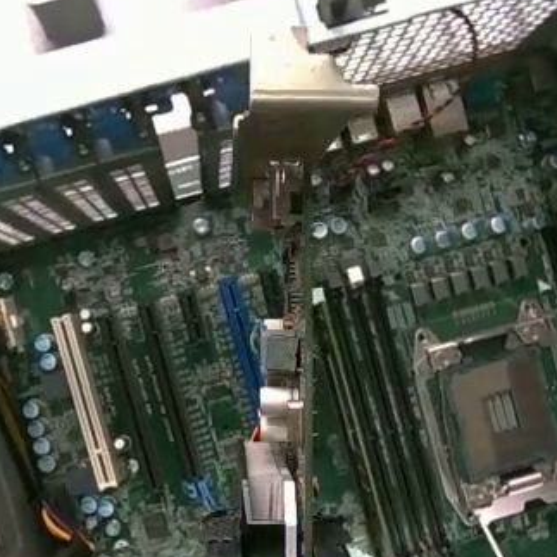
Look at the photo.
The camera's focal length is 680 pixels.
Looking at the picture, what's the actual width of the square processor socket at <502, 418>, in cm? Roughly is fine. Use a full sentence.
To grasp the square processor socket at <502, 418>, the gripper must open about 5 cm.
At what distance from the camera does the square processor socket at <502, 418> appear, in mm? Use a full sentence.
Relative to the camera, the square processor socket at <502, 418> sits at a depth of 344 mm.
